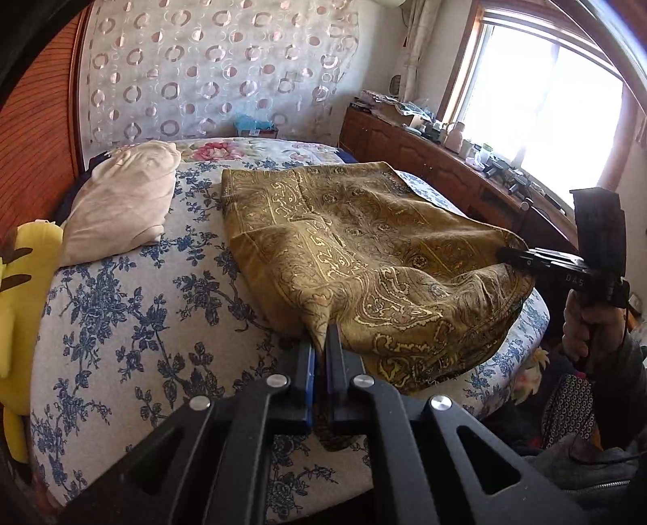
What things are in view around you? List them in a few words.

Bed, patterned cloth, pillow, yellow plush, wooden cabinet, window, curtains

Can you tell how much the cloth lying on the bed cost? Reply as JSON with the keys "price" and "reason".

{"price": null, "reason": "The photo doesn't show what the cloth cost, so I can't tell."}

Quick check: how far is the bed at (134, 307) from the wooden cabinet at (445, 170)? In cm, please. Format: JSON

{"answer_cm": 159.9}

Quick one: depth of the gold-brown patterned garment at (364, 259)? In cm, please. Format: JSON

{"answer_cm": 22.4}

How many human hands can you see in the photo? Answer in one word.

One

